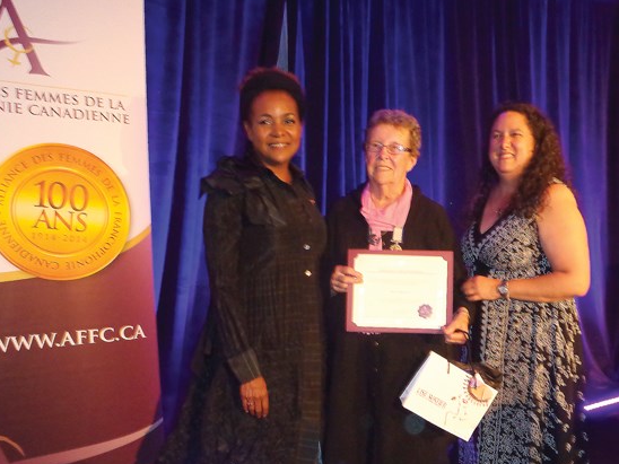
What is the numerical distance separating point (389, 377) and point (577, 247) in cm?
84

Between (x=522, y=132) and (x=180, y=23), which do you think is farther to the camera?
(x=180, y=23)

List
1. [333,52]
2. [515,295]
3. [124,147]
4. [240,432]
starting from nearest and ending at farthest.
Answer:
[240,432] → [515,295] → [124,147] → [333,52]

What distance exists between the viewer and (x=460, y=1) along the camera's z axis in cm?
380

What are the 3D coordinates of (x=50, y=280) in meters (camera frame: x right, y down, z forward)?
(-1.12, 0.21, 2.27)

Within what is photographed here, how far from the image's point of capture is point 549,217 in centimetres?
201

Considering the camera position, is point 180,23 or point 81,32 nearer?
point 81,32

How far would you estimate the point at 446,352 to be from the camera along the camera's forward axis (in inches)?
79.8

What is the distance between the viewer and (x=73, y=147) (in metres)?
2.27

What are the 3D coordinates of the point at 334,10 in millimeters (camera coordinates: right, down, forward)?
(153, -1336, 3193)

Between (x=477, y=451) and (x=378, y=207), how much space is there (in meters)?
1.07

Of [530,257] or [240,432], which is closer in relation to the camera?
[240,432]

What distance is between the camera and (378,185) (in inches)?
78.7

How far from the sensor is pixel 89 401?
7.85 feet

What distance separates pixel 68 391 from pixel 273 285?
1.24m

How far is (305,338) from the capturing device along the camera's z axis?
5.84ft

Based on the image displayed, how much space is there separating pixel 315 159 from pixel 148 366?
1.50 metres

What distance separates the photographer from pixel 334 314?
6.65 feet

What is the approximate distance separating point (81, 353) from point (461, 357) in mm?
1693

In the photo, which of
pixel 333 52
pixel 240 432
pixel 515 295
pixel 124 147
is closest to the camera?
pixel 240 432

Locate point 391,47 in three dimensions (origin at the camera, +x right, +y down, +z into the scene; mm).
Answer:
(541, -1218, 3510)

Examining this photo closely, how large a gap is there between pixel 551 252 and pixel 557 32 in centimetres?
313

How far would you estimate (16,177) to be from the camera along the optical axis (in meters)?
2.15
